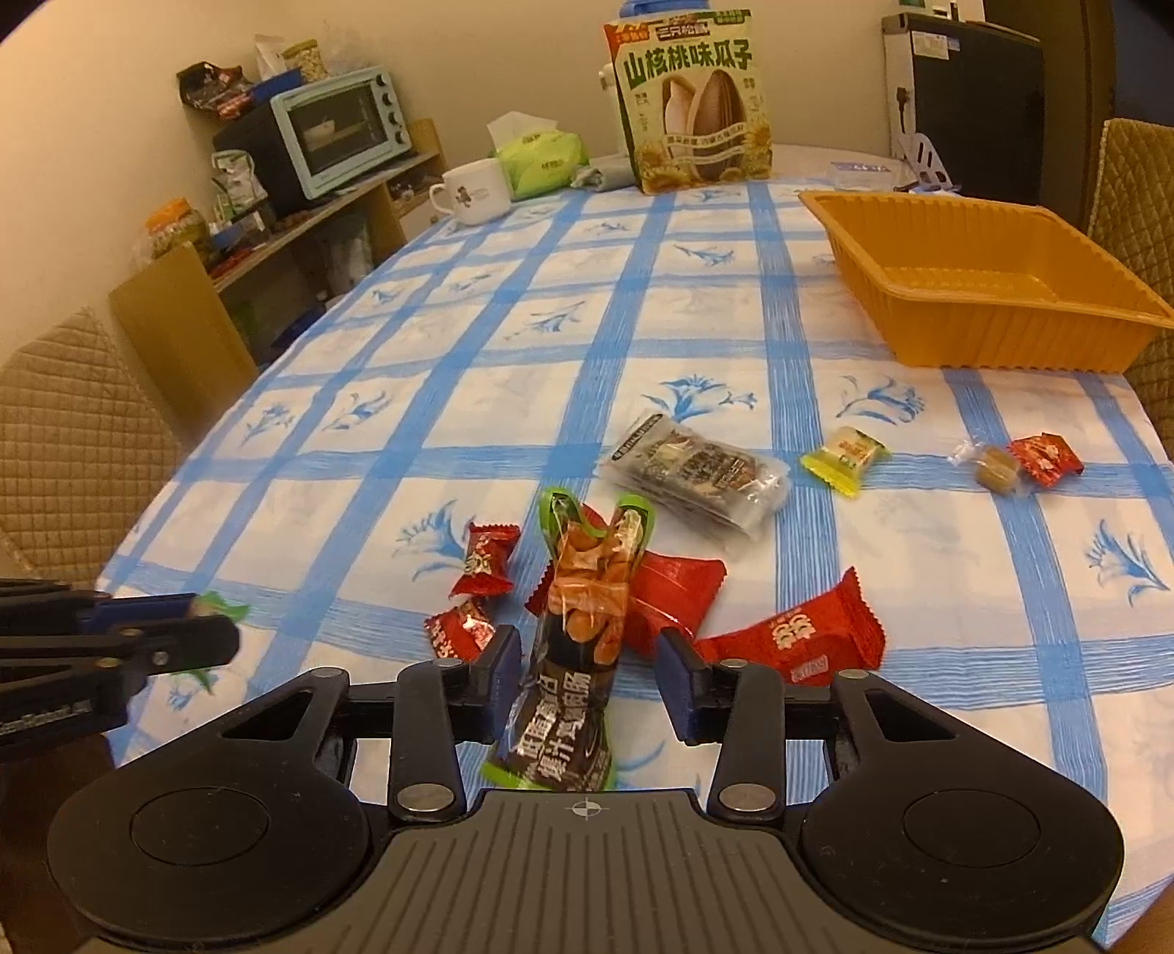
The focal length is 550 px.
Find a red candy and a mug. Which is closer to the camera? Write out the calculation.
Red candy: pixel (491, 544), depth ≈ 24.6 cm
Mug: pixel (478, 194), depth ≈ 66.1 cm
Depths: 24.6 < 66.1
Answer: red candy
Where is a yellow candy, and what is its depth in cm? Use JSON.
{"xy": [850, 452], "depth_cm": 24.8}
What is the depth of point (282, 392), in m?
0.458
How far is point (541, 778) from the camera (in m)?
0.170
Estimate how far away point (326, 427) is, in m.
0.390
